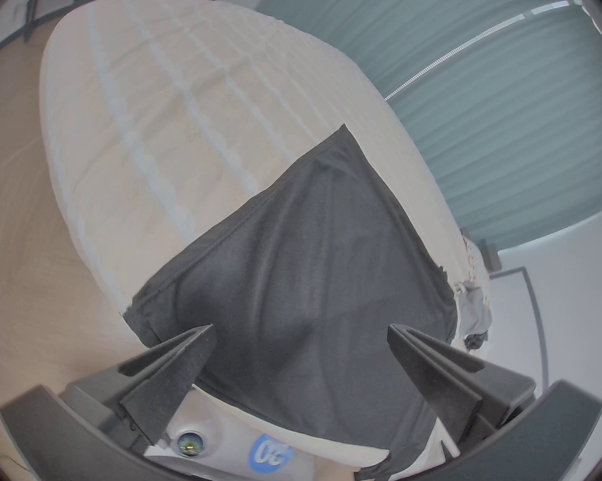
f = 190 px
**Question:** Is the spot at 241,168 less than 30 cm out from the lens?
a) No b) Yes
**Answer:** b)

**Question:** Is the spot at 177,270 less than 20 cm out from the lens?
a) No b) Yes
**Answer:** b)

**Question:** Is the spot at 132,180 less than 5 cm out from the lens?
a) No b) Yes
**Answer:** a)

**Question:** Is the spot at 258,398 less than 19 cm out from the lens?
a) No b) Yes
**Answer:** b)

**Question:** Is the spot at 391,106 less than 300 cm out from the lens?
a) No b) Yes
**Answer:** b)

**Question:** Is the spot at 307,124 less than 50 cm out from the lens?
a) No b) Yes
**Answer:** b)

